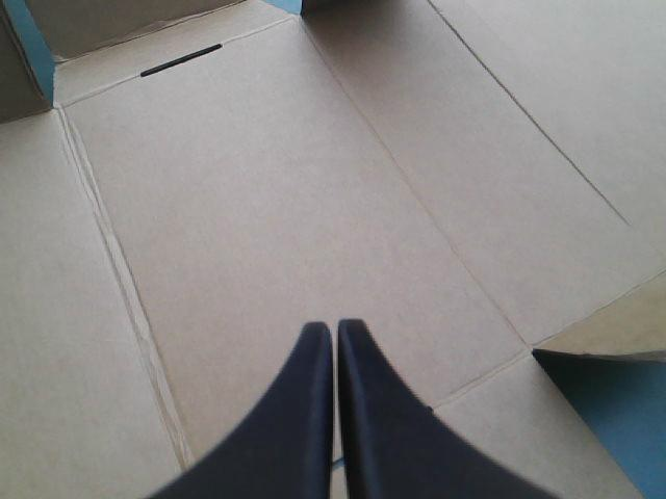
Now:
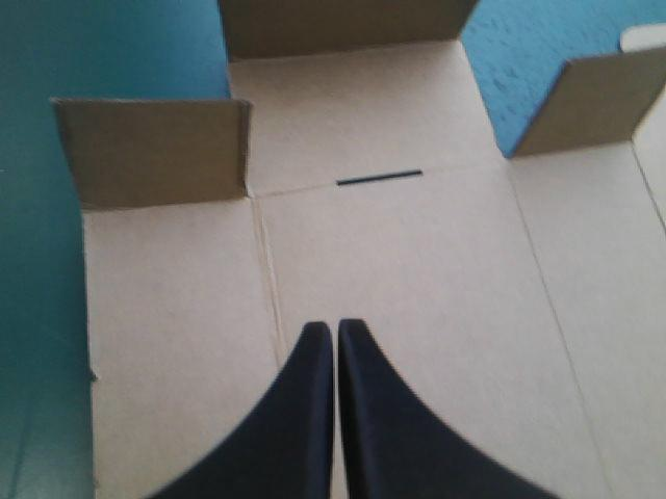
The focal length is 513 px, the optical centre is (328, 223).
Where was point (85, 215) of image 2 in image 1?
out of view
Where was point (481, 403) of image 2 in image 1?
[332, 224]
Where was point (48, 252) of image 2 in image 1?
out of view
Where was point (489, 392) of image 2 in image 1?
[338, 214]
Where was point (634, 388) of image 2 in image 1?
[470, 179]
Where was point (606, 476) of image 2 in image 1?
[463, 249]
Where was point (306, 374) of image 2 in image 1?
on the gripper
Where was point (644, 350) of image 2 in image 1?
[472, 150]
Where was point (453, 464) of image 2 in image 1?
on the gripper
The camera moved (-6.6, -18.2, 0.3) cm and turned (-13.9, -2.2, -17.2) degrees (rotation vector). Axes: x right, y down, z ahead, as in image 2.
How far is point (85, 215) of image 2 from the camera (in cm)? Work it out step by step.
Match in image 1: out of view, so can't triangulate
Depth by eye: about 32.3 cm
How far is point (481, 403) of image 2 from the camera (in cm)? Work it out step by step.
Match in image 1: (332, 224)
Lens distortion: small
With the camera's turn undone = (332, 224) rotated by (13.9, 2.2, 17.2) degrees = (370, 103)
Parallax in y = 103 - 403 = -300 px
Pixels from centre = 103 - 223 = -120 px
Depth = (focal length * move down - pixels from centre * move ahead) / parallax = (513 * (-18.2) - (-120) * 0.3) / (-300) = (-9336.6 - (-36)) / (-300) = -9300.6 / (-300) = 31.0 cm
